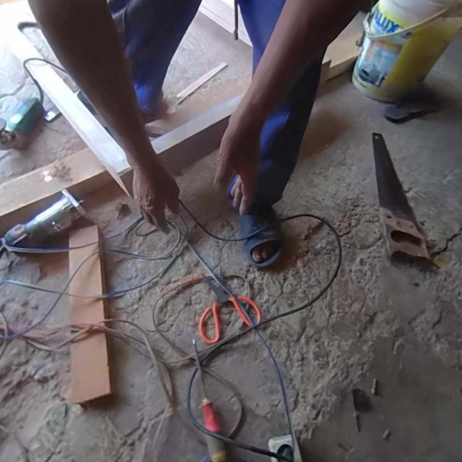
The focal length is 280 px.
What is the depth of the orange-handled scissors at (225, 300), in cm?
71.8
